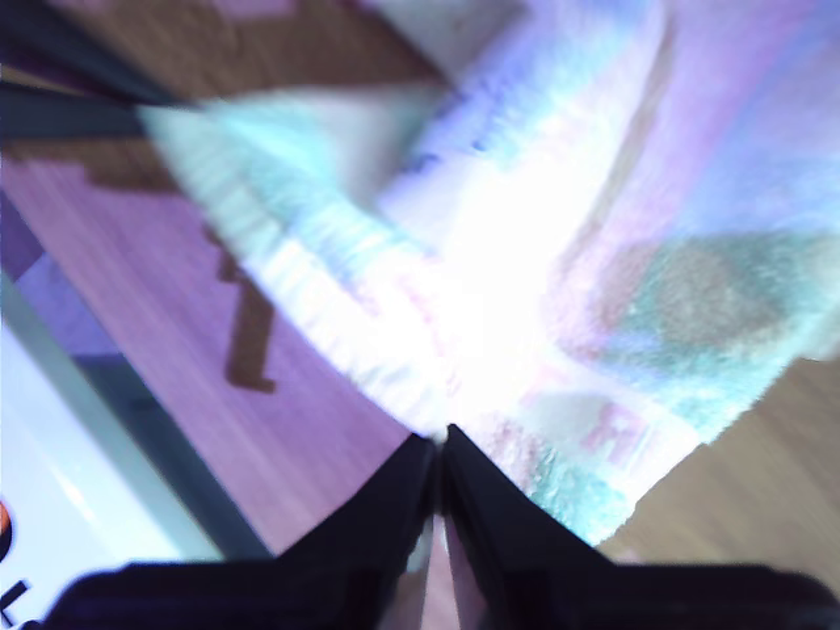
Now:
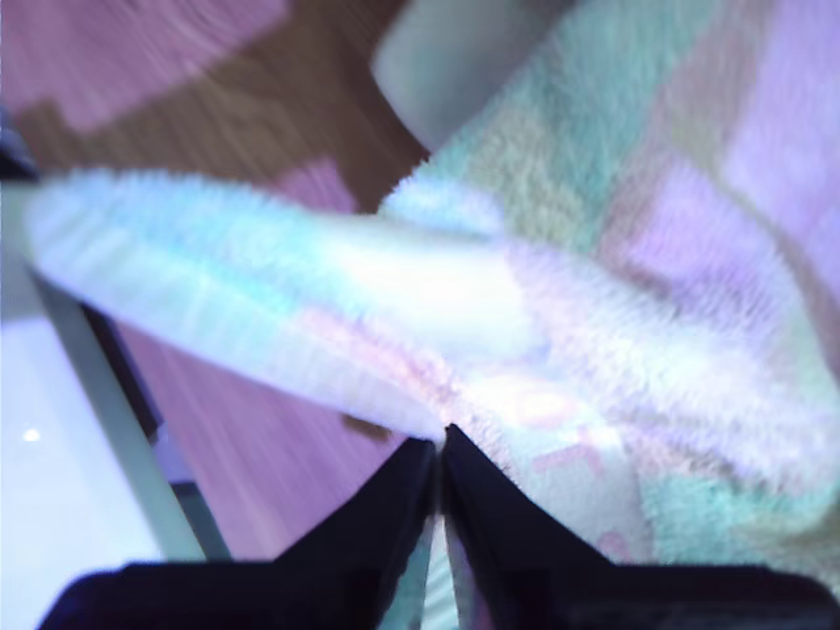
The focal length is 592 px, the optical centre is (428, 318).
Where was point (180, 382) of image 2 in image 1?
[79, 213]
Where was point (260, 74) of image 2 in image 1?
out of view
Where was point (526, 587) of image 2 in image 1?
on the gripper
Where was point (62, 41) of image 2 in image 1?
out of view
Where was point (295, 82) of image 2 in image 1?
out of view
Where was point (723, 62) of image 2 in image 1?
out of view
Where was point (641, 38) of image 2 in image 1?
out of view
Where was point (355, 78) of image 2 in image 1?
out of view
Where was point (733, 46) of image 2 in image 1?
out of view
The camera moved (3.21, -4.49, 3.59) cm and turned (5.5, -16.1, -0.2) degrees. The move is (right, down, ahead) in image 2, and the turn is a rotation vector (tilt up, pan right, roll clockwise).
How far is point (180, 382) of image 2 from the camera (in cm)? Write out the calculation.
Same point in image 1: (79, 213)
Lens distortion: small
With the camera's turn undone = (79, 213) rotated by (-5.5, 16.1, 0.2) degrees = (279, 279)
Parallax in y = 279 − 382 = -103 px
Pixels from centre = 279 − 318 = -39 px
Depth = (focal length × move down − pixels from centre × move ahead) ÷ parallax = (592 × (-4.49) − (-39) × 3.59) ÷ (-103) = (-2658.08 − (-140.01)) ÷ (-103) = -2518.07 ÷ (-103) = 24.4 cm
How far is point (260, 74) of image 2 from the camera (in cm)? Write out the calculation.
Same point in image 1: out of view, so can't triangulate
Estimated depth ≈ 23.5 cm
